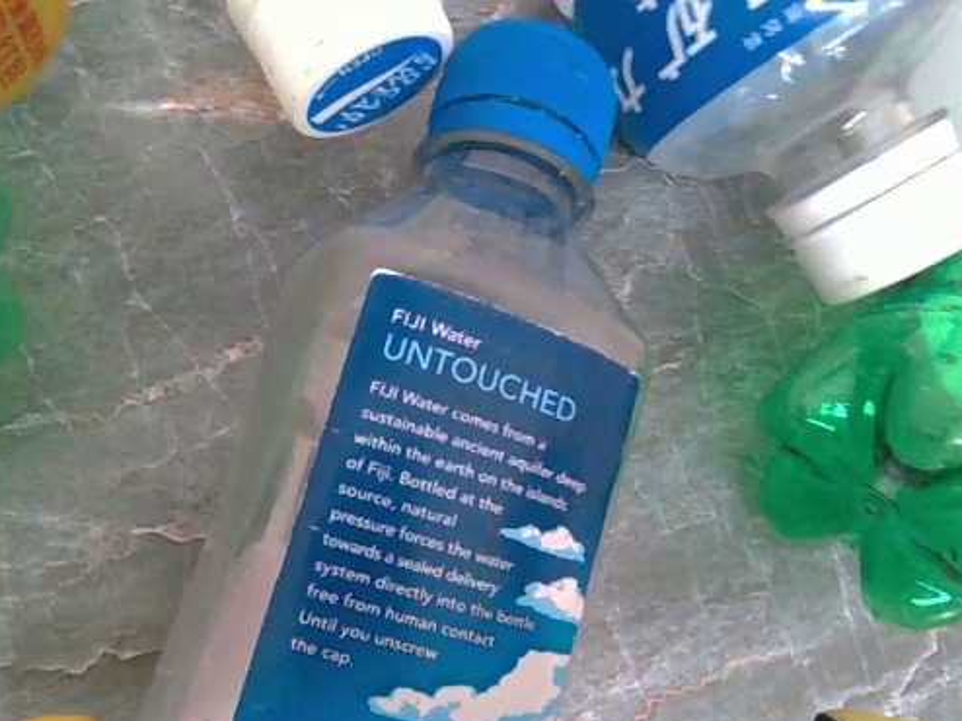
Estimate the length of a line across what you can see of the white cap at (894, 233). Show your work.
Actual size ≈ 2.1 cm
Edge pixels: (858, 165), (915, 272)
Size in the image = √((915 − 858)² + (272 − 165)²) = 121 px
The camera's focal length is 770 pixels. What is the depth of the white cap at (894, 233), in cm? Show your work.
Distance = focal length × actual size ÷ size in the image = 770 × 2.1 ÷ 121 = 13.4 cm
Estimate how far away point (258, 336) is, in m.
0.145
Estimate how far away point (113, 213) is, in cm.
14.0
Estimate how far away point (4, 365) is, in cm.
13.3
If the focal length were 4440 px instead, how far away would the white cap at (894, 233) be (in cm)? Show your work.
Distance = focal length × actual size ÷ size in the image = 4440 × 2.1 ÷ 121 = 77.1 cm
